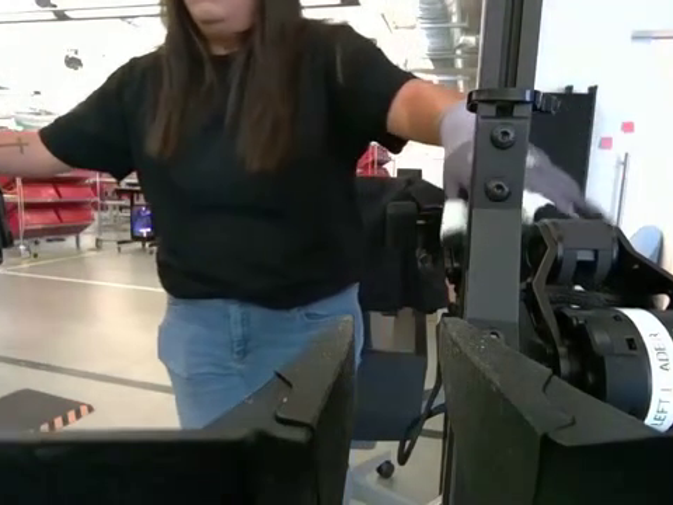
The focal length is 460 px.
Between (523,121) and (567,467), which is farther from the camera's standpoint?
(523,121)

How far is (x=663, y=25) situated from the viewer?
2.909 meters

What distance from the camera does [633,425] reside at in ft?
0.191

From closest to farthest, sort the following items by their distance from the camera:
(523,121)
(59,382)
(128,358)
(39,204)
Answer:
1. (523,121)
2. (59,382)
3. (128,358)
4. (39,204)

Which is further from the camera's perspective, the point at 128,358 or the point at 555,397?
the point at 128,358

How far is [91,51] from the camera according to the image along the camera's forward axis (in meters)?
4.664

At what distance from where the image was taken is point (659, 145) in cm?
318.5

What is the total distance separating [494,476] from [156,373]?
2.992 m

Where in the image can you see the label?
(665, 372)

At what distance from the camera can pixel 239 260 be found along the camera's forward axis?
766 millimetres

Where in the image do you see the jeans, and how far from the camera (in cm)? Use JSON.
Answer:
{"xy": [250, 357], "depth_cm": 82.1}

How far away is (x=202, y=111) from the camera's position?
2.315 feet

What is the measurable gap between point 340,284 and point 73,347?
2.949 metres

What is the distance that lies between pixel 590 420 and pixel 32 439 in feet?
0.206

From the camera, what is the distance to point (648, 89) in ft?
10.203

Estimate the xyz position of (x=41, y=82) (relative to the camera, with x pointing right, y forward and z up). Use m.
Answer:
(-2.965, 4.696, 1.716)

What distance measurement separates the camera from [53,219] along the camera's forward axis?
5.346m

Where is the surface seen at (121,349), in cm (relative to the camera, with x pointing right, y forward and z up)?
(-143.9, 310.0, -65.4)

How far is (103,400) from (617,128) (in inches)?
145.29
